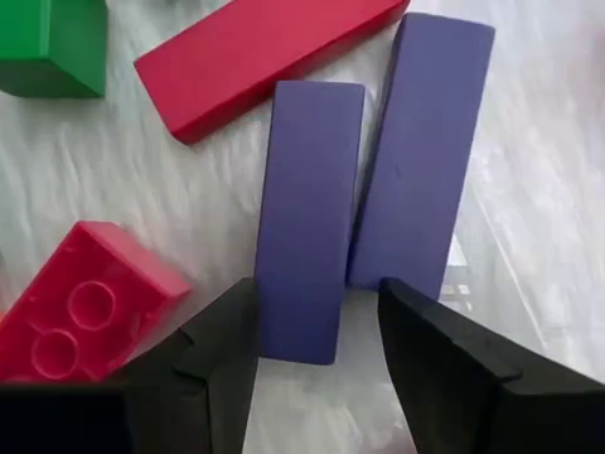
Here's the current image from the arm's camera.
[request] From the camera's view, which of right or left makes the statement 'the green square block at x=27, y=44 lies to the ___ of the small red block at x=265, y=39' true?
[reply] left
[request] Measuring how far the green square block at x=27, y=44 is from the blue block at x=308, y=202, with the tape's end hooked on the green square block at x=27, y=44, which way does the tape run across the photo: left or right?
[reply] right
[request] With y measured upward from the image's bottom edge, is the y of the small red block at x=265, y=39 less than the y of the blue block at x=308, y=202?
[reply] no
